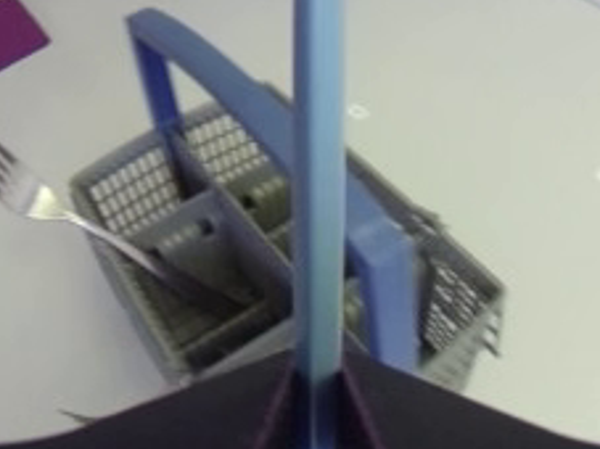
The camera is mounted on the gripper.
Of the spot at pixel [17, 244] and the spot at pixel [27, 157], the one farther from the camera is the spot at pixel [27, 157].
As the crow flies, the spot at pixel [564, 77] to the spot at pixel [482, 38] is 10.4 cm.
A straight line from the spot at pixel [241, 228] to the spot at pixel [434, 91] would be 31.0 cm long.
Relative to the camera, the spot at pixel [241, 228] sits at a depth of 33.2 cm.
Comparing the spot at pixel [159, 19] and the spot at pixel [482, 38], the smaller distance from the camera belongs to the spot at pixel [159, 19].
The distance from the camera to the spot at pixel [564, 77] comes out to 56.3 cm.
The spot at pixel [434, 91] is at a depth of 56.2 cm.
